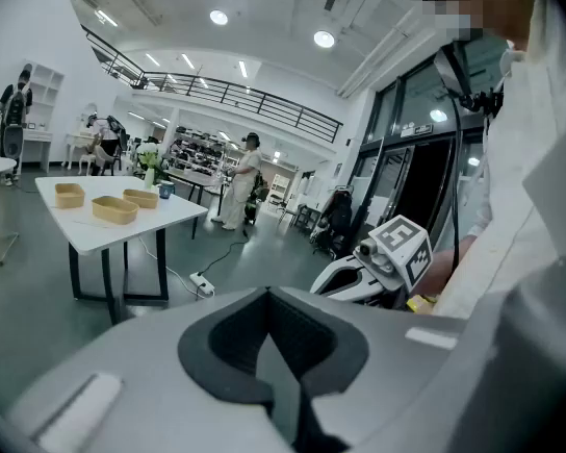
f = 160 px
<question>Work out how far point (x=219, y=90) is from the camera's viewpoint.
1) 3.61 meters 2) 2.18 meters</question>
<answer>1) 3.61 meters</answer>
<question>Work out how far point (x=317, y=102) is from the camera's viewpoint.
1) 7.17 meters 2) 2.18 meters 3) 1.20 meters 4) 3.95 meters</question>
<answer>4) 3.95 meters</answer>
<question>Work out how far point (x=137, y=291) is from the camera's viewpoint.
1) 0.85 meters 2) 0.42 meters</question>
<answer>1) 0.85 meters</answer>
<question>Work out how far point (x=313, y=82) is from the camera's viewpoint.
1) 5.94 meters 2) 9.40 meters 3) 3.75 meters</question>
<answer>3) 3.75 meters</answer>
